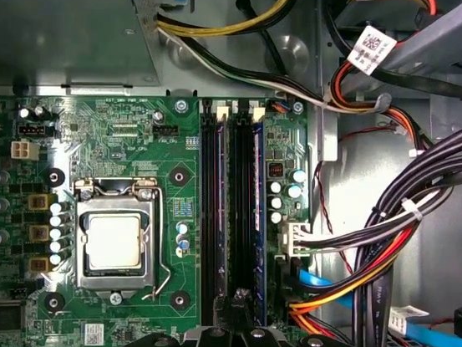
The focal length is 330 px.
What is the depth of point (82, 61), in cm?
17.0
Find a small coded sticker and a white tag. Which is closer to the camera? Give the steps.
Small coded sticker: at (93, 338), depth ≈ 19.7 cm
White tag: at (373, 45), depth ≈ 13.3 cm
Comparison: 13.3 < 19.7
Closer: white tag
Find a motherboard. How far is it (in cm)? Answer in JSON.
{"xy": [104, 215], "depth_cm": 19.4}
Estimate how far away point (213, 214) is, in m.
0.200
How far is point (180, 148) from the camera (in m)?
0.203
